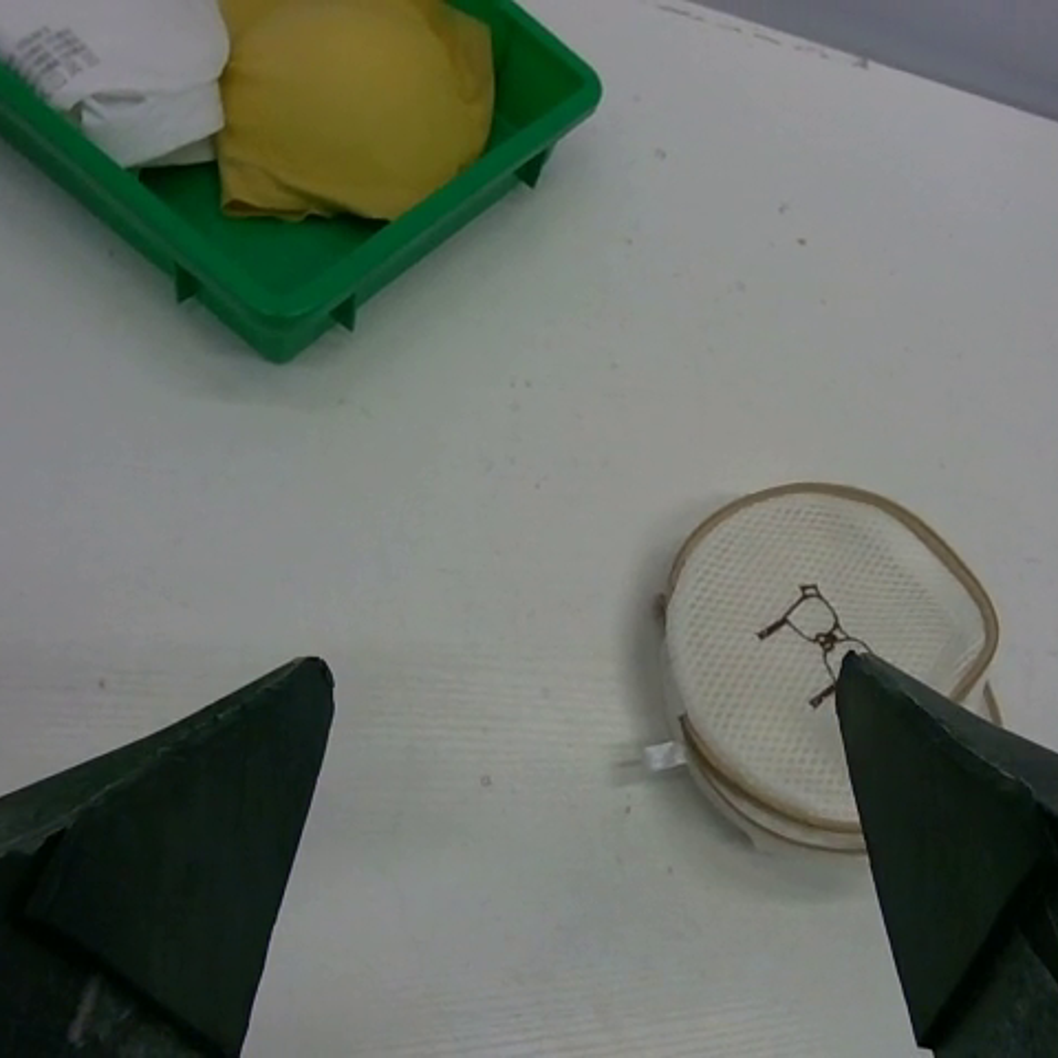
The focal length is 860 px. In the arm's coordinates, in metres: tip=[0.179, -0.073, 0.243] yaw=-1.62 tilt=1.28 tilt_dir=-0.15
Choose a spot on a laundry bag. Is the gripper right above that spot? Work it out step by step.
Laundry bag: at (816, 651)
Where the gripper would land: (425, 815)
Error right in the image ≈ 0.161 m
Error up in the image ≈ 0.073 m
Image right, in the arm's axes = (cos(yaw), sin(yaw)) = (cos(-1.62), sin(-1.62)) = (-0.049, -0.999)
Image up, in the arm's axes = (-sin(yaw), cos(yaw)) = (0.999, -0.049)
Move = error right × image right + error up × image up = 0.161 × (-0.049, -0.999) + 0.073 × (0.999, -0.049) = (0.065, -0.164) m
New position = tip + move = (0.179, -0.073) + (0.065, -0.164) = (0.244, -0.237) m
Distance to move = √(0.065² + (-0.164)²) = 0.176 m
Lined up (within 0.02 m)? 0.176 ≥ 0.02, so no
